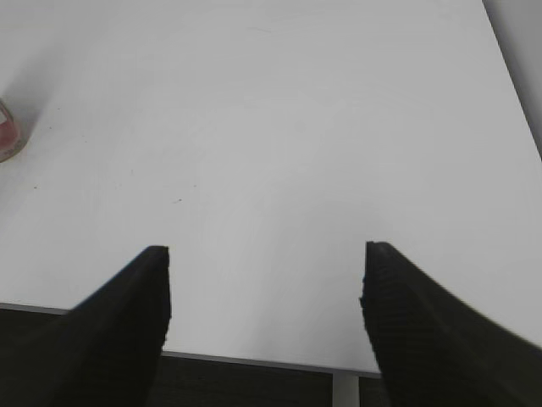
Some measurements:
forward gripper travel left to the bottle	28.7cm
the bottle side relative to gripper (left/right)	Left
